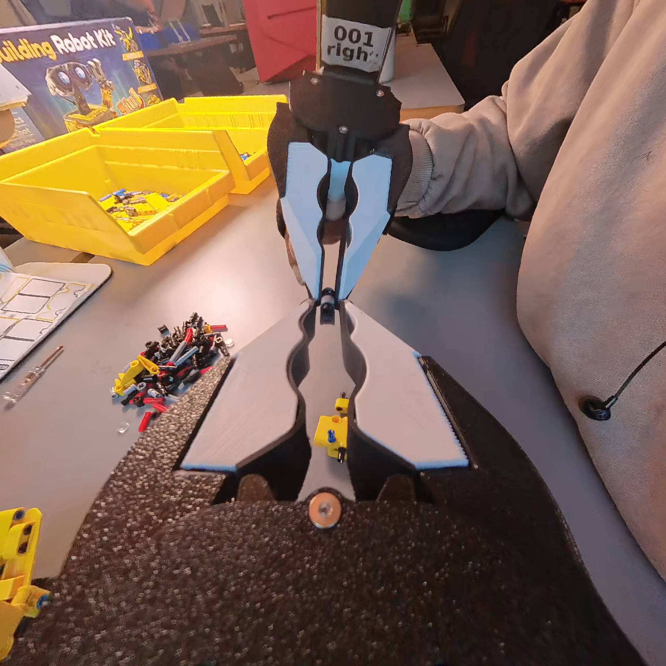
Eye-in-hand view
distance camera to the grey bush near (x=327, y=312): 151 mm.
the spot at pixel (x=423, y=10) depth beyond the pale sleeve near (x=469, y=172): 3355 mm.
the grey table near (x=451, y=306) depth estimate: 285 mm.
closer: the spot at pixel (x=95, y=489) or the spot at pixel (x=385, y=532): The spot at pixel (x=385, y=532).
proximity winner the small yellow block near (x=330, y=430) vs the spot at pixel (x=336, y=254): The small yellow block near (x=330, y=430).
nearest pick (the spot at pixel (x=327, y=45), the spot at pixel (x=472, y=142)): The spot at pixel (x=327, y=45).
